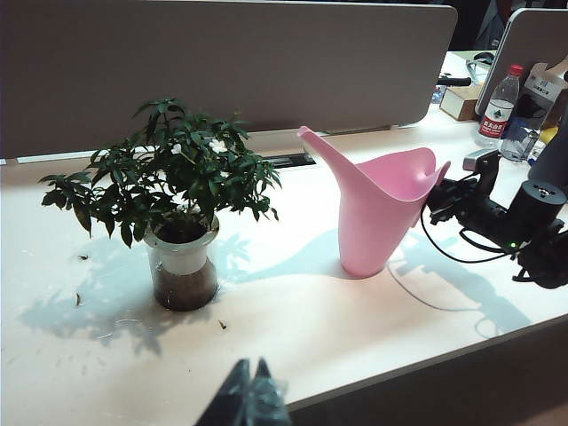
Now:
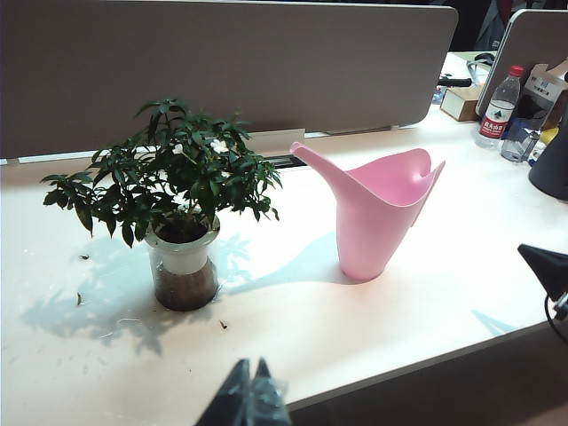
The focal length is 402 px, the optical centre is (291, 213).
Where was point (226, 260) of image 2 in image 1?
[226, 260]
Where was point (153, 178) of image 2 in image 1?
[151, 178]
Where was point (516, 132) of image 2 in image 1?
[515, 132]
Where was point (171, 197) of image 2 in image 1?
[170, 197]
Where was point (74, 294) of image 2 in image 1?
[73, 294]
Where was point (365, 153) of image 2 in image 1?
[365, 152]
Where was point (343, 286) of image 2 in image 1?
[344, 284]
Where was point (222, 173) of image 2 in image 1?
[221, 173]
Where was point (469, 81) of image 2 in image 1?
[469, 80]
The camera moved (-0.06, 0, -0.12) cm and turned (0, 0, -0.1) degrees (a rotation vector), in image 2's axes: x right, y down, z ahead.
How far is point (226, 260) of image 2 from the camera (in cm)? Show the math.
In image 1: (226, 260)
Lens distortion: small
Corrected for the turn = (226, 260) rotated by (0, 0, 0.1) degrees = (226, 260)
Parallax in x = 226 − 226 = 0 px, too small to triangulate
Depth ≈ 74.2 cm
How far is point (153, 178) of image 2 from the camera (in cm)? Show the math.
In image 1: (151, 178)
Lens distortion: small
Corrected for the turn = (151, 178) rotated by (0, 0, 0.1) degrees = (151, 178)
Parallax in x = 151 − 153 = -2 px, too small to triangulate
Depth ≈ 50.4 cm
